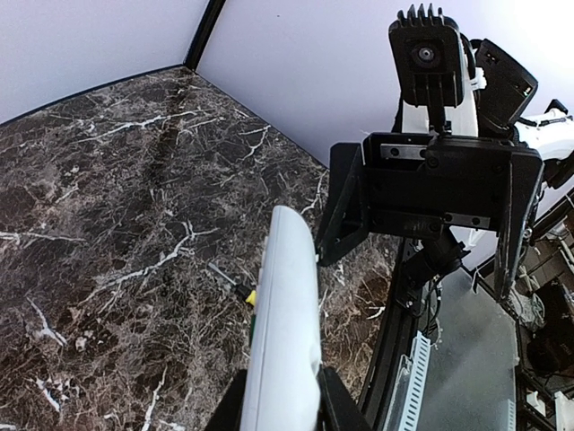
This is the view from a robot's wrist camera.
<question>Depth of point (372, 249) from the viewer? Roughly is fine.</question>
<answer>61 cm</answer>
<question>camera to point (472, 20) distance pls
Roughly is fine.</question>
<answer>47 cm</answer>
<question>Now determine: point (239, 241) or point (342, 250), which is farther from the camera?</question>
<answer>point (239, 241)</answer>
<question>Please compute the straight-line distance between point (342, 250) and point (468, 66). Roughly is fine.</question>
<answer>13 cm</answer>
